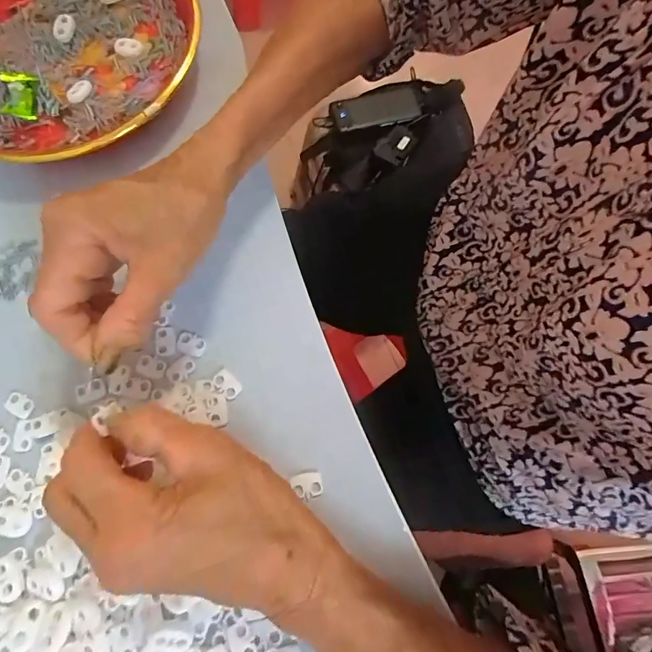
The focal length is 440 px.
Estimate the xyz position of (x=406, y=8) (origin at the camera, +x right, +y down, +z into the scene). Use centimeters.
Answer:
(5.2, -20.9, 27.3)

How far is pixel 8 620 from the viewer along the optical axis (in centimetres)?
22.4

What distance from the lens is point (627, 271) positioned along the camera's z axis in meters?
0.21

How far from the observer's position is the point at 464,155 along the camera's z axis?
0.71 meters

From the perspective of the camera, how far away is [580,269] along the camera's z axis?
25.5cm

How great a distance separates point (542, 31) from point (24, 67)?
14.45 inches

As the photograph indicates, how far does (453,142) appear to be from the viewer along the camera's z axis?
0.71m

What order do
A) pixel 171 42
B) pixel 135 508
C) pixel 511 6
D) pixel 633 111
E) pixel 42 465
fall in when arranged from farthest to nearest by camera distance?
pixel 171 42, pixel 511 6, pixel 42 465, pixel 633 111, pixel 135 508

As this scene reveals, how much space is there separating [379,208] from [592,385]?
0.34m

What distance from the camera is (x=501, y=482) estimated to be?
0.41 m

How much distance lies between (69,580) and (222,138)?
0.25 meters

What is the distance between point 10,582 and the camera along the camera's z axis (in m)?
0.23

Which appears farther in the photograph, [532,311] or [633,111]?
[532,311]

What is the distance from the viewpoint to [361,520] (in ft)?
0.83

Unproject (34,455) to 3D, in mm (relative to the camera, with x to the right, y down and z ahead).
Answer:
(-174, 76, 250)

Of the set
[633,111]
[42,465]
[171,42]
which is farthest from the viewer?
[171,42]

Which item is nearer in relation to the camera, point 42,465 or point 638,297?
point 638,297

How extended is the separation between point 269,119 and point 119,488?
0.20 m

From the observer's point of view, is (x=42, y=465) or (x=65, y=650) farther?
(x=42, y=465)

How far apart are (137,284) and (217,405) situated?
3.80 inches

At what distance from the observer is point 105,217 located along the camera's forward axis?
0.18 m

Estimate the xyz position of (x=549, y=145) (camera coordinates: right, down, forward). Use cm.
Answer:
(12.1, -10.1, 24.8)

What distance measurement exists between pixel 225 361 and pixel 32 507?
13.5cm
